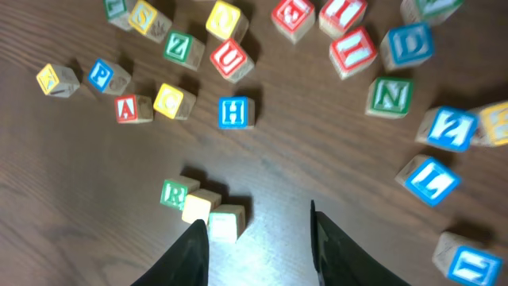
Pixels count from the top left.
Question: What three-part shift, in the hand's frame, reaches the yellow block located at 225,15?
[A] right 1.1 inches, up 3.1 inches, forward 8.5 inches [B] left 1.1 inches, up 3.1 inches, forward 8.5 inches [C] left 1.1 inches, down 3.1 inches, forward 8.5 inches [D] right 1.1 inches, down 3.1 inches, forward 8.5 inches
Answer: [B]

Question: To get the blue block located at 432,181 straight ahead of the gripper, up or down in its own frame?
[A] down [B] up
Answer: [A]

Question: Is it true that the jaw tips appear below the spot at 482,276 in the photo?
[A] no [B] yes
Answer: [A]

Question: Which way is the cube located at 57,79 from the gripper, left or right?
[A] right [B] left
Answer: [B]

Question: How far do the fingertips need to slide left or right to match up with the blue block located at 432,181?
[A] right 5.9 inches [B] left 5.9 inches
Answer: [A]

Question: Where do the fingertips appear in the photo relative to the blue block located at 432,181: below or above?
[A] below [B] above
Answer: [A]

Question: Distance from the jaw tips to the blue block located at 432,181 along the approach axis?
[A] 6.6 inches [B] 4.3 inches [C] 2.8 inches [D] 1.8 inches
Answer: [B]

